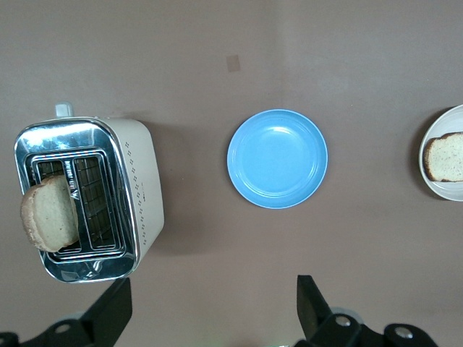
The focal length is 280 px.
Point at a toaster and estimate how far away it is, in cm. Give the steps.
Position in the image: (105, 157)
Opposite edges: (77, 117), (107, 279)
Size in pixels = √((107 - 77)² + (279 - 117)²) = 165 px
True size ≈ 24.2 cm
Depth = focal length × true size / size in pixels = 280 × 24.2 / 165 = 41.1 cm
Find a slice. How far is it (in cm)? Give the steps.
Position in the image: (48, 215)
Opposite edges: (38, 185), (60, 248)
Size in pixels = √((60 - 38)² + (248 - 185)²) = 67 px
True size ≈ 9.4 cm
Depth = focal length × true size / size in pixels = 280 × 9.4 / 67 = 39.3 cm
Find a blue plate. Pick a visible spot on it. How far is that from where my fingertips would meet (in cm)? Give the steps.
Where the fingertips would meet: pixel (216, 282), depth ≈ 16.4 cm
Blue plate: pixel (277, 158), depth ≈ 56.6 cm
Forward = object depth - fingertip depth = 56.6 - 16.4 = 40.2 cm
Right of the fingertips ≈ 9.8 cm
Down from the fingertips ≈ -9.8 cm
Distance = √(forward² + right² + down²) = √(40.2² + 9.8² + (-9.8)²) = 42.5 cm
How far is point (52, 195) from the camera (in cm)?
38.6
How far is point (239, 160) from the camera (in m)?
0.563
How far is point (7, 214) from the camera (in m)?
0.590
